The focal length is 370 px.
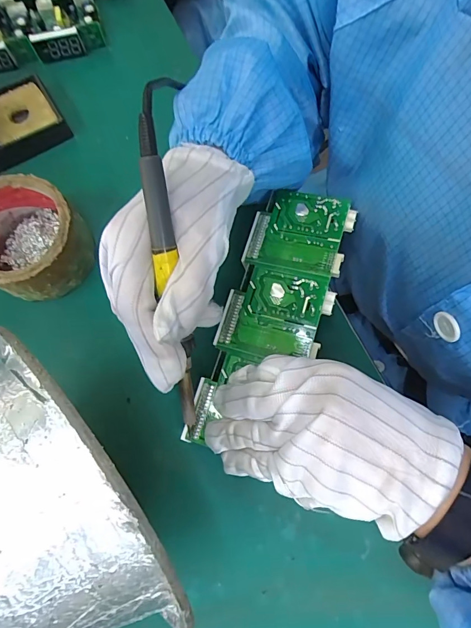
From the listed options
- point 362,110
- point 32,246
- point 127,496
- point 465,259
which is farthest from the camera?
point 32,246

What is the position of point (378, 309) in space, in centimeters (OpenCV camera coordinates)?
(12.9, -0.4, 33.3)

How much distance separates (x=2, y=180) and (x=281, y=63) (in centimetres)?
21.9

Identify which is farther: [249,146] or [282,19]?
[282,19]

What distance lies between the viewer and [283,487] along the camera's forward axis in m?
0.196

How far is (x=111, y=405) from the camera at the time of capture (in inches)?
10.86

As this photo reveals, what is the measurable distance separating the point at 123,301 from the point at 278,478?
126 mm

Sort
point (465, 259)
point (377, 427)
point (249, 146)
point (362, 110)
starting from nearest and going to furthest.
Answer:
point (377, 427) < point (465, 259) < point (249, 146) < point (362, 110)

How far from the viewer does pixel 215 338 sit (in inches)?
10.78

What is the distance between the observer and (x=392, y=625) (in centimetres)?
23.4

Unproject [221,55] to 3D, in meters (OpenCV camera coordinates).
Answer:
(-0.009, -0.159, 0.228)

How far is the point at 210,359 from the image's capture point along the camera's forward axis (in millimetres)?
271

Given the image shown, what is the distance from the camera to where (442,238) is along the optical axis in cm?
22.4

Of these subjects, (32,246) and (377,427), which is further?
(32,246)

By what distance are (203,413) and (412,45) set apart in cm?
26.4

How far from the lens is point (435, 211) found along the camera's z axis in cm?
22.4

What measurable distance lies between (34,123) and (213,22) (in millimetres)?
419

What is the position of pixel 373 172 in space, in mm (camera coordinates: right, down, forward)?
(99, -102, 266)

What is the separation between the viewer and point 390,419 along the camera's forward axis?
189mm

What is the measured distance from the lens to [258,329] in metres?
0.270

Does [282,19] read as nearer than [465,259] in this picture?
No

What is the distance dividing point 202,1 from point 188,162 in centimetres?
53.4

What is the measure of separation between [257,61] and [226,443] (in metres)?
0.236
